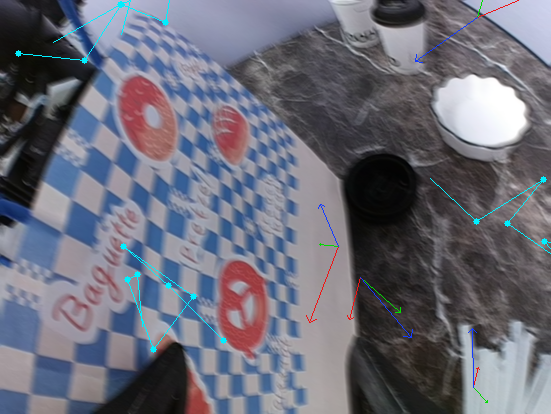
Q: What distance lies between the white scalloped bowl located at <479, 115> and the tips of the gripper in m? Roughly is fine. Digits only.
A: 0.42
